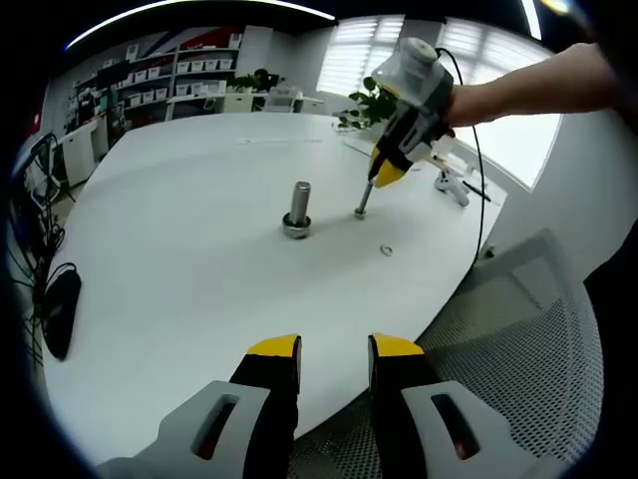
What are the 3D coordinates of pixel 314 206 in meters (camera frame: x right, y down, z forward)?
(-0.027, -0.058, 0.330)

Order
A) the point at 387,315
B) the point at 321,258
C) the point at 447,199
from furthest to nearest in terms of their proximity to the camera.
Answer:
the point at 447,199 → the point at 321,258 → the point at 387,315

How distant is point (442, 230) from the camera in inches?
15.22

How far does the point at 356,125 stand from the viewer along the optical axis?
0.797 m

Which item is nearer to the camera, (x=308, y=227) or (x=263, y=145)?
(x=308, y=227)

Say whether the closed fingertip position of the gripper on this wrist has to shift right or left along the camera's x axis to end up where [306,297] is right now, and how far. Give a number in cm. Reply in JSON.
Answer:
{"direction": "left", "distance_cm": 2.2}

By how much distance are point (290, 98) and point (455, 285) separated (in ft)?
9.922

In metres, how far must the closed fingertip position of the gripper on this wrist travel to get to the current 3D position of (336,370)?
0.062

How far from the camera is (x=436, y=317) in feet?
0.720

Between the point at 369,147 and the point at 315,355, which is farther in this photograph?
the point at 369,147

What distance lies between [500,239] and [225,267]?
2.666 meters

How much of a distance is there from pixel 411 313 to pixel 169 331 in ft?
0.802

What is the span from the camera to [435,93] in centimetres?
16.4

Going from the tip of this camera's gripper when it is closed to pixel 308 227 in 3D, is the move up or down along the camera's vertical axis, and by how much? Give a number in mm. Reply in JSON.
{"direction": "up", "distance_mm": 70}

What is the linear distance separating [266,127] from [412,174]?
55.1cm

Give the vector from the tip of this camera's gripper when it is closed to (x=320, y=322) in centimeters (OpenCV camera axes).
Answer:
(-0.8, 2.3, 6.1)

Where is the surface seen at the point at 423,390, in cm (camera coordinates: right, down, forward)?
(3.2, 5.2, 5.7)

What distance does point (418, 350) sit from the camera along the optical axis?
84mm

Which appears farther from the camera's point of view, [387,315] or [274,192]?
[274,192]

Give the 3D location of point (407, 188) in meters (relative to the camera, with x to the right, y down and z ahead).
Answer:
(0.194, -0.141, 0.508)

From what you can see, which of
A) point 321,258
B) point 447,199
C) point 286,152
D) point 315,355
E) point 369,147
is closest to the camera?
point 315,355

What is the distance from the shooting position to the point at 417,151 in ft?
0.734

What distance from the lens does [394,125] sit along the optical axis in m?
0.252

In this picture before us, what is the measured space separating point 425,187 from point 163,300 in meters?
0.641

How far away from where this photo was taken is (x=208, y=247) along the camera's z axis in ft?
0.701

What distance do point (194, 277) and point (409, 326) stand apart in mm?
229

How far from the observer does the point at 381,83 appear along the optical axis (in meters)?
0.179
